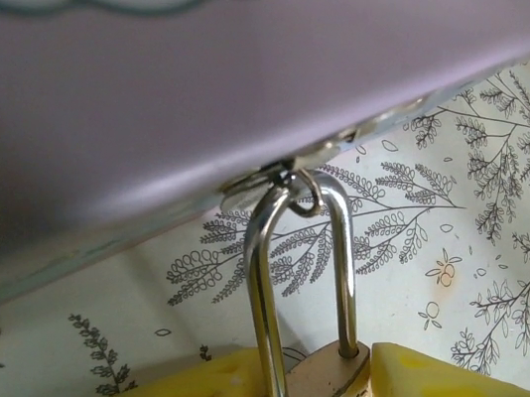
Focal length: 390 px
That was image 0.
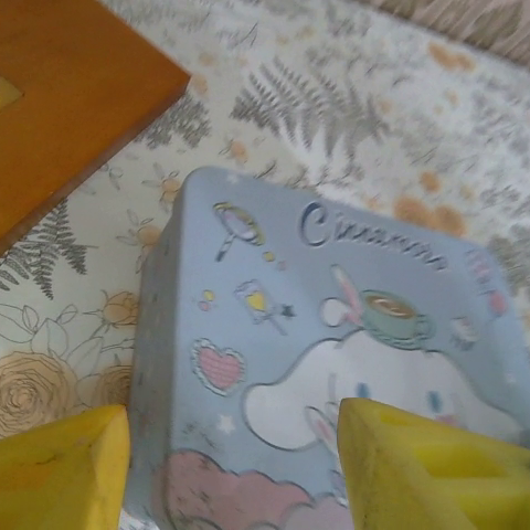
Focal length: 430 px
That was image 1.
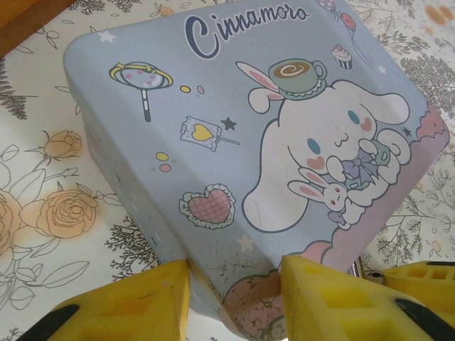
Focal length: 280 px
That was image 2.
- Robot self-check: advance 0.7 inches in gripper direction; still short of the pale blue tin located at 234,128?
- yes
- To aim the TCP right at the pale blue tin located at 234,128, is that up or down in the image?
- up
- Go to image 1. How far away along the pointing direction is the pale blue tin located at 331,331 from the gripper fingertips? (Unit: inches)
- 2.5 inches
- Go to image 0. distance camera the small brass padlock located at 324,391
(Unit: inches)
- 3.2 inches
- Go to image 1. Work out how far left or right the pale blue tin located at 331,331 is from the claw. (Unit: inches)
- right: 1.5 inches
